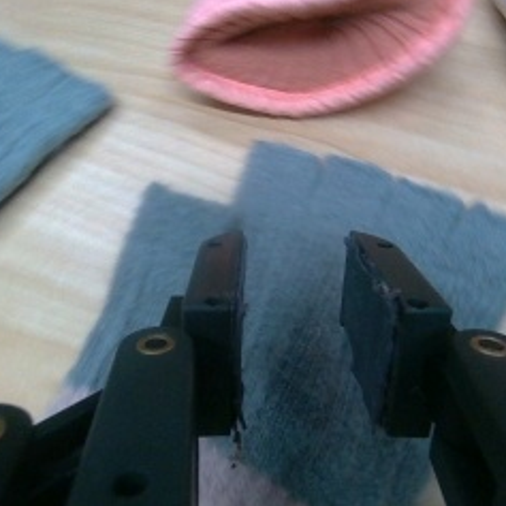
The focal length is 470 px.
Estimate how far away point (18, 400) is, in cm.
13.1
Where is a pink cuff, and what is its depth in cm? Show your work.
Location: (285, 54)
Edges: (174, 56), (436, 56)
Apparent size = 436 - 174 = 262 px
True size: about 9.0 cm
Distance from the camera = focal length * true size / apparent size = 470 * 9.0 / 262 = 16.1 cm
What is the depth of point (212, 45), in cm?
16.1
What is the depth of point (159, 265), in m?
0.145
